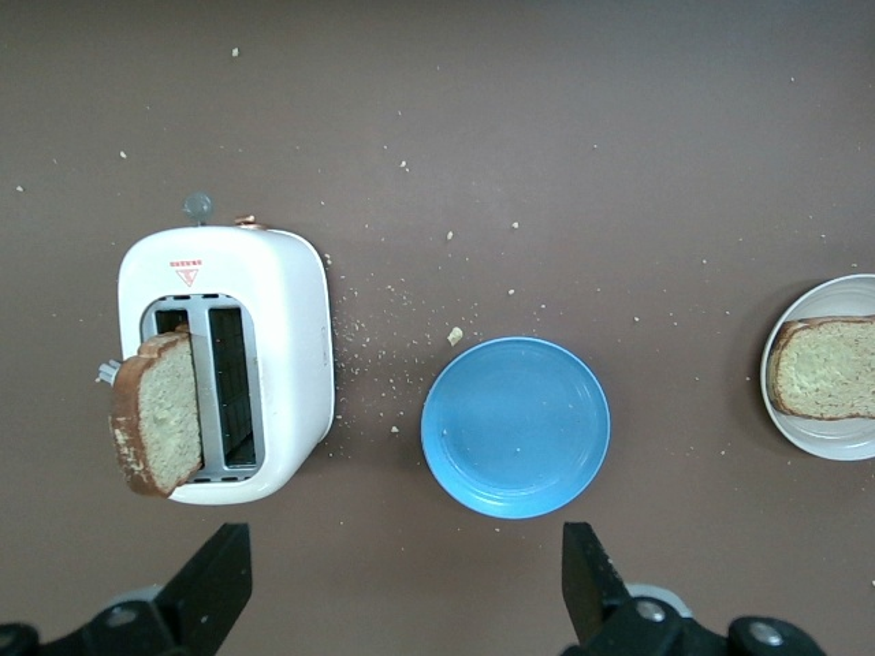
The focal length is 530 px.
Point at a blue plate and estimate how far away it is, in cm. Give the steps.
Location: (514, 427)
Endpoints: (420, 427), (610, 427)
Size in the image = 610 - 420 = 190 px
Actual size: about 20.0 cm
Depth = focal length * actual size / size in the image = 530 * 20.0 / 190 = 55.8 cm
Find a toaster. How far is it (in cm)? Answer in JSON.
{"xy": [226, 364], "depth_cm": 43.1}
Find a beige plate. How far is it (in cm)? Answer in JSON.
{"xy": [820, 438], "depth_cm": 56.7}
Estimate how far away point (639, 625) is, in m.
0.099
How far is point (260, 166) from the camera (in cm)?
54.1
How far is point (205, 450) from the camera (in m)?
0.418
